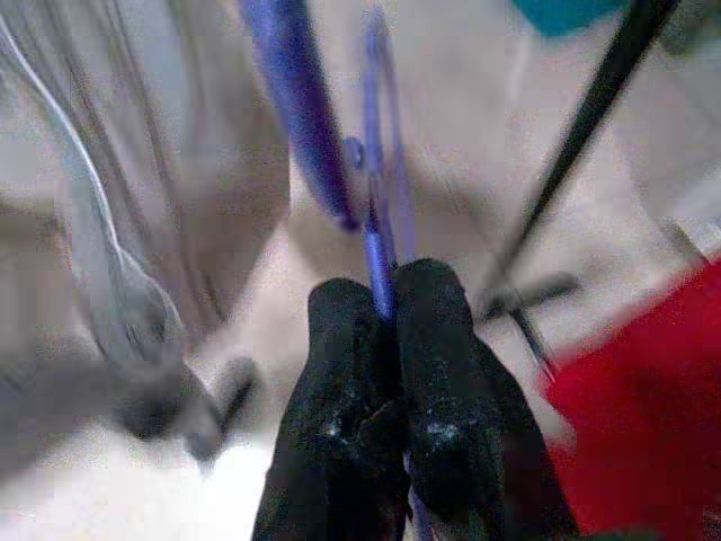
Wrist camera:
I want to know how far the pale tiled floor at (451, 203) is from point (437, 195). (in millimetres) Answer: 33
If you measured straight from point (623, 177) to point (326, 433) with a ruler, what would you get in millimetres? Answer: 1017
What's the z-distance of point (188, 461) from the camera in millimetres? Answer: 803
